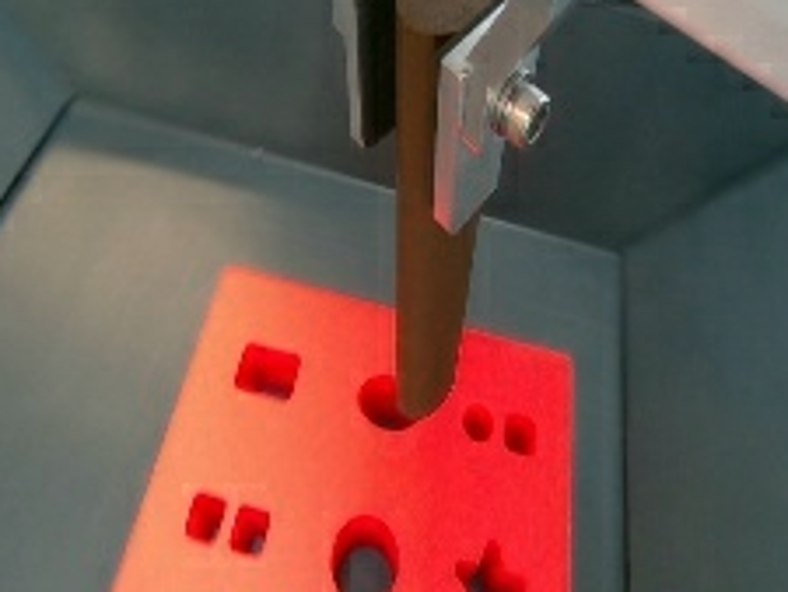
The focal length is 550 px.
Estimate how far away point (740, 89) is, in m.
0.359
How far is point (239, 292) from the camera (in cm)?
35.4
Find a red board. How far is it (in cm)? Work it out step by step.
Position in the image: (281, 460)
Edges: (148, 488), (568, 494)
Span in pixels = sqrt((568 - 148)^2 + (494 - 488)^2) = 420 px
Actual span: about 23.4 cm
Depth = focal length * actual span / span in pixels = 550 * 23.4 / 420 = 30.6 cm
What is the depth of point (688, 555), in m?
0.316
